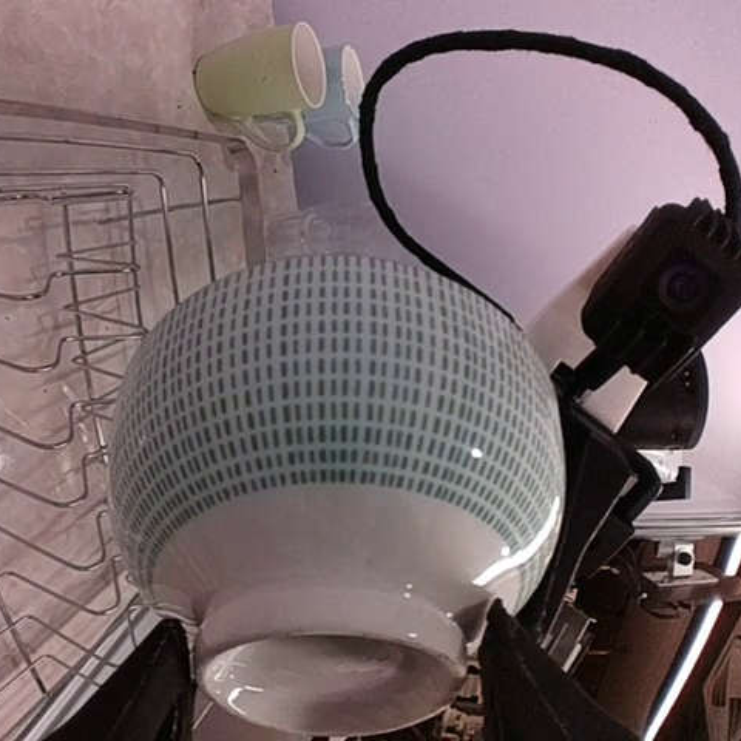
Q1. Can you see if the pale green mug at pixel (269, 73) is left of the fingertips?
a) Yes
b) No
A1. a

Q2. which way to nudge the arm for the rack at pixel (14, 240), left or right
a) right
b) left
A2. b

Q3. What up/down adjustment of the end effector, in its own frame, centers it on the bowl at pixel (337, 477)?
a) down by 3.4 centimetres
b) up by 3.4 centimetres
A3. b

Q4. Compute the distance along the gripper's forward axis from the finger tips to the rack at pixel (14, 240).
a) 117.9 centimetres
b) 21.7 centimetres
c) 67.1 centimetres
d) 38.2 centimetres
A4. b

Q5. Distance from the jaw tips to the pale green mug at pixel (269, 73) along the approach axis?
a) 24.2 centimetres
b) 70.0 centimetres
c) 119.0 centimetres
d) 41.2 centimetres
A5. d

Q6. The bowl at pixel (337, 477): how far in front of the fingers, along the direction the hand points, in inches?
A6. 0.3 inches.

